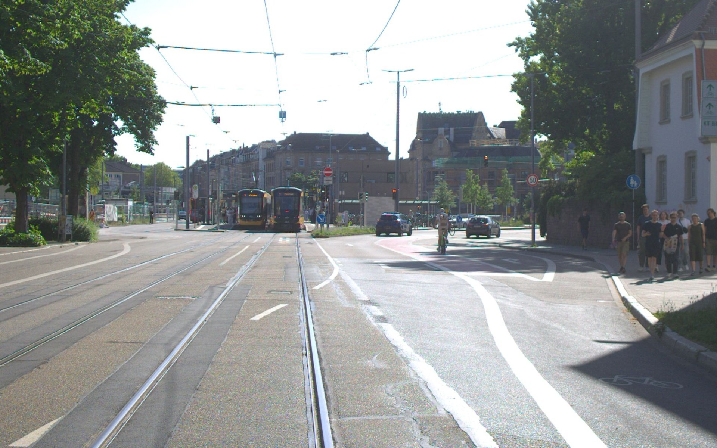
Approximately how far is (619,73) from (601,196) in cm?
849

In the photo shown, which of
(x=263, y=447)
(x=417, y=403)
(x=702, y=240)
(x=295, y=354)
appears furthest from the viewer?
(x=702, y=240)

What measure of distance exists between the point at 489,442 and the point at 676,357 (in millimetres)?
7582

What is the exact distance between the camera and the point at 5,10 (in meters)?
32.2

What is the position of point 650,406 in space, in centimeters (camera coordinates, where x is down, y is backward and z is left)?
(153, -1055, -243)

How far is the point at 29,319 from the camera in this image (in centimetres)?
1745

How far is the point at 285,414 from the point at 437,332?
744 cm

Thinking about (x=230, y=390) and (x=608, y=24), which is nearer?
(x=230, y=390)

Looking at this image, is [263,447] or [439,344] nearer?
[263,447]

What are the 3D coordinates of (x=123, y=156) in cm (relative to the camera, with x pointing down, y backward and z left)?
(-339, -6904, 1258)

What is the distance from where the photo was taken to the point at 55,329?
1605 cm

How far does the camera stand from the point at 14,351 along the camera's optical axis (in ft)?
44.5

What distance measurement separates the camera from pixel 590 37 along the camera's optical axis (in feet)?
214

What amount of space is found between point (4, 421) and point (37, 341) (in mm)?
5693

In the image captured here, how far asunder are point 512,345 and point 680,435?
258 inches

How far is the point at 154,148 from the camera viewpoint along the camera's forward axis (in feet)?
218

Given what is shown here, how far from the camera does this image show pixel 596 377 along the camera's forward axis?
1262cm

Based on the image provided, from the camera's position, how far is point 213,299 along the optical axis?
2151cm

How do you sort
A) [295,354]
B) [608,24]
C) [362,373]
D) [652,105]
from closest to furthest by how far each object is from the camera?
[362,373] < [295,354] < [652,105] < [608,24]

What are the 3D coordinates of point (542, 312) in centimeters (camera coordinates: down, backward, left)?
(155, -2138, -311)

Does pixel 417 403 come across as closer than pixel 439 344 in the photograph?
Yes

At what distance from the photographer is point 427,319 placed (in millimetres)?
18758

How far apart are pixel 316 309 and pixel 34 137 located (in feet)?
116
